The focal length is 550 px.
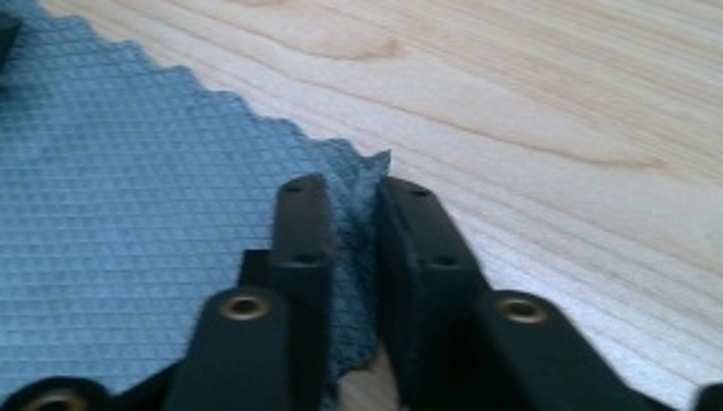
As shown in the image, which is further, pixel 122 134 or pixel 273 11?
pixel 273 11

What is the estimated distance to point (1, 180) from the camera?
0.10 m

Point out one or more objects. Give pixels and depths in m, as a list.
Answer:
- cloth [26, 245]: 0.095 m

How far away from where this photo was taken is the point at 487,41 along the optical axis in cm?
14.0

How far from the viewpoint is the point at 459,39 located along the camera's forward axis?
0.460ft

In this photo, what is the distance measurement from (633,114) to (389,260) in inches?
3.17

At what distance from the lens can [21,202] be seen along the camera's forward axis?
0.322 feet

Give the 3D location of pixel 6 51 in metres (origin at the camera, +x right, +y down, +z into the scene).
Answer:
(-0.071, -0.031, 0.102)

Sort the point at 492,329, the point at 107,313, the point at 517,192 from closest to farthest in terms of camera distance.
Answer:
the point at 492,329 → the point at 107,313 → the point at 517,192

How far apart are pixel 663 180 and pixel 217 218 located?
9.6 cm

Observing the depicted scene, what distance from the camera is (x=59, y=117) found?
0.11 m

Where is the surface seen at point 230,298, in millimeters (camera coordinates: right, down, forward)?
(-17, 12, 69)

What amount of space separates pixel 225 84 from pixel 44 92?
1.57 inches

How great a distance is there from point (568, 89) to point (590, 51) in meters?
0.01

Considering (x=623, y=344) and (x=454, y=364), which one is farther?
(x=623, y=344)

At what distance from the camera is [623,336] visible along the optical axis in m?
0.11

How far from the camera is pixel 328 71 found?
134 mm

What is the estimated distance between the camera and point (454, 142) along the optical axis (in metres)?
0.13
